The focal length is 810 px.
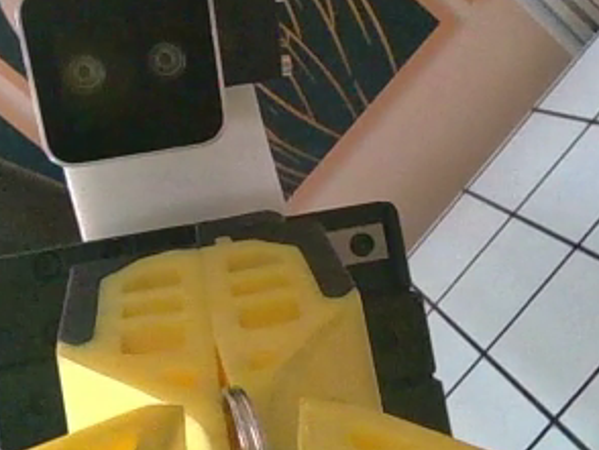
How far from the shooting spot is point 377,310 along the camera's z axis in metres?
0.196

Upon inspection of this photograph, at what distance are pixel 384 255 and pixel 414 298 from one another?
1.2cm

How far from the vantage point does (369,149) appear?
32.20 inches

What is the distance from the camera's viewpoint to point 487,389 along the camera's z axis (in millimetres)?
569

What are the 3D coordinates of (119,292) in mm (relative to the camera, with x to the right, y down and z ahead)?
(-33, 12, 149)

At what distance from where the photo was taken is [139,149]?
18.3 cm

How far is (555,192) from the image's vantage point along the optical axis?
25.89 inches

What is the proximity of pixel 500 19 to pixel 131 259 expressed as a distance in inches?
28.27

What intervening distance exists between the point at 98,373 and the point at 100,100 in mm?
79

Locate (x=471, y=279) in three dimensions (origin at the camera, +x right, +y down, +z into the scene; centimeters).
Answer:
(13.8, 4.3, 67.4)

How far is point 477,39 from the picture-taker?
2.668 ft

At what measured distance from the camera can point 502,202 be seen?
0.714 meters

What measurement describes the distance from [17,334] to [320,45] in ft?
2.136

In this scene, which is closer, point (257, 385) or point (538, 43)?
point (257, 385)

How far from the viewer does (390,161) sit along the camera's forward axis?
0.823 m

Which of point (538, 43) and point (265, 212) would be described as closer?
point (265, 212)

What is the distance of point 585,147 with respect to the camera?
664 millimetres

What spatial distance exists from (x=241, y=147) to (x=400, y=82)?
64.1 cm

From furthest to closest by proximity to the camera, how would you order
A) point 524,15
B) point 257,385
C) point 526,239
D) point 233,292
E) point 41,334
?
point 524,15, point 526,239, point 41,334, point 233,292, point 257,385

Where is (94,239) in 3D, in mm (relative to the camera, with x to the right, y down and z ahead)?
(-48, 3, 188)

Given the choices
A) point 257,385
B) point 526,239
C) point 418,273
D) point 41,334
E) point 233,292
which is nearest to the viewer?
point 257,385

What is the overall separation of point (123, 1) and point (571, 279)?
0.469m

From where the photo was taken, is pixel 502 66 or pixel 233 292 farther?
pixel 502 66
